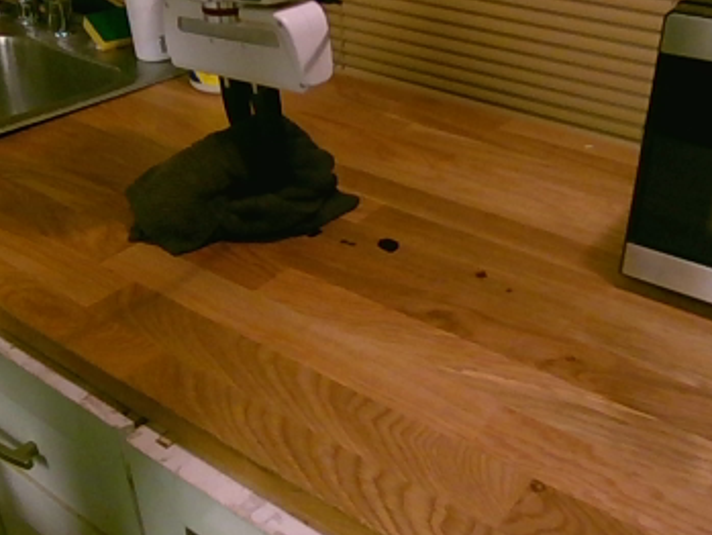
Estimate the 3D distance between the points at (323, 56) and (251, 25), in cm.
7.3
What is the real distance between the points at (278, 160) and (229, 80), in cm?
8.9
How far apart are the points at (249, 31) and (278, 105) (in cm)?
7.8
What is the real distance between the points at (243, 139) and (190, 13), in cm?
12.7
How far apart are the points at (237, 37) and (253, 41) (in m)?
0.024
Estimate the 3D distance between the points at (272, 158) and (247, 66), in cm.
9.7
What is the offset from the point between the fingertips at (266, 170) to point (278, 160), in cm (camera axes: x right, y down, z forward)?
1.4, -0.9, -1.3
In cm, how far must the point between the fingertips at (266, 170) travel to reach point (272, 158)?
2.5
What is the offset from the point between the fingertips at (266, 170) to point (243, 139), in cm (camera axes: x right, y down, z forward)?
-2.0, -2.9, -1.4
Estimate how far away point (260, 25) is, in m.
0.698
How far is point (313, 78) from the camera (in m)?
0.686
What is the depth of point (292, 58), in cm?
68.0
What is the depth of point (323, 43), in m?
0.687
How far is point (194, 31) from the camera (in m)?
0.763
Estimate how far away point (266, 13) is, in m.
0.669
